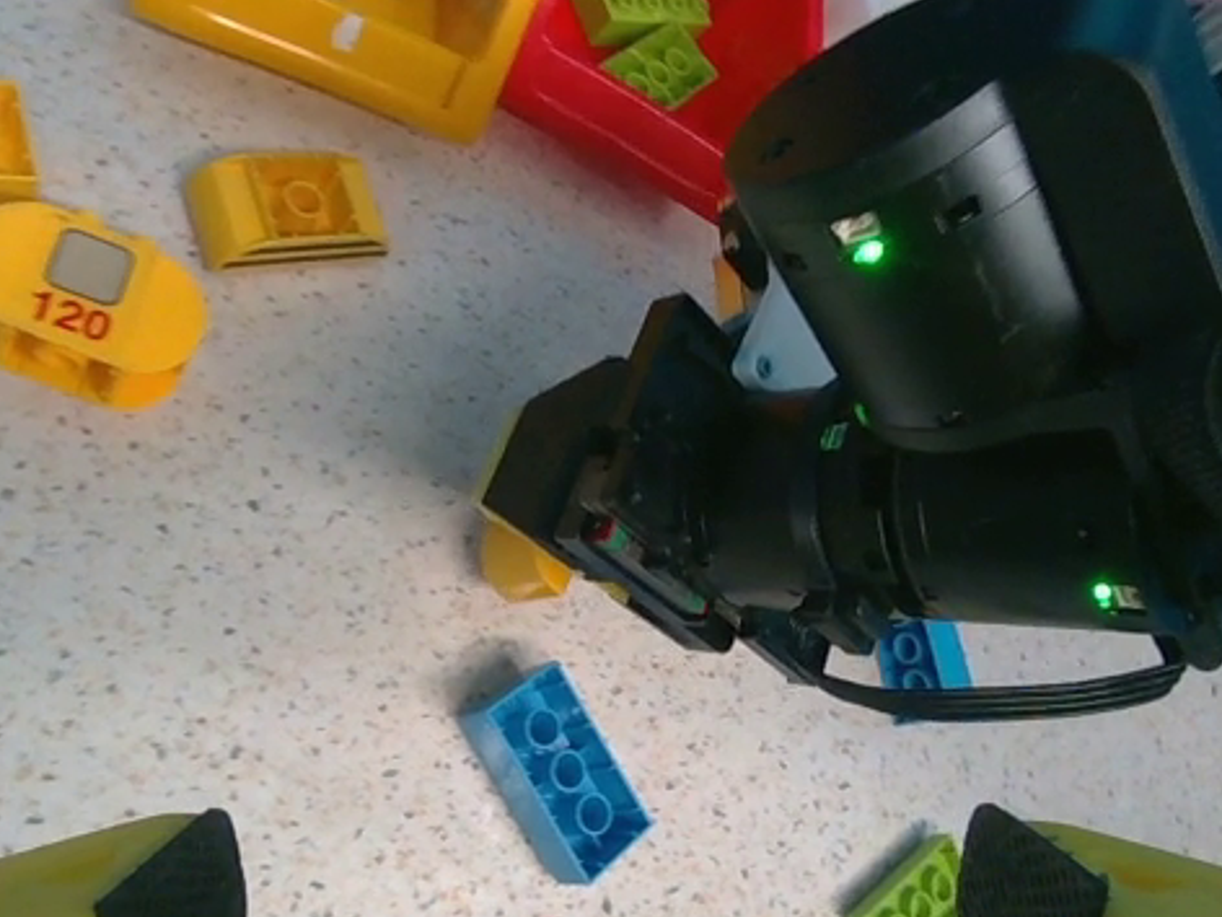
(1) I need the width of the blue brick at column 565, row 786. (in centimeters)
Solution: 3.7 cm, roughly.
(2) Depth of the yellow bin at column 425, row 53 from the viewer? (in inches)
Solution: That's 13.6 in.
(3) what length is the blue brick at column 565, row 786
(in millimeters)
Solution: 63 mm end to end.
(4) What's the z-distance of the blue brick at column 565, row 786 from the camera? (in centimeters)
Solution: Its depth is about 32.0 cm.
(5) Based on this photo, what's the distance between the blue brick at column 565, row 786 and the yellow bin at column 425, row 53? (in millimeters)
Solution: Around 250 mm, point to point.
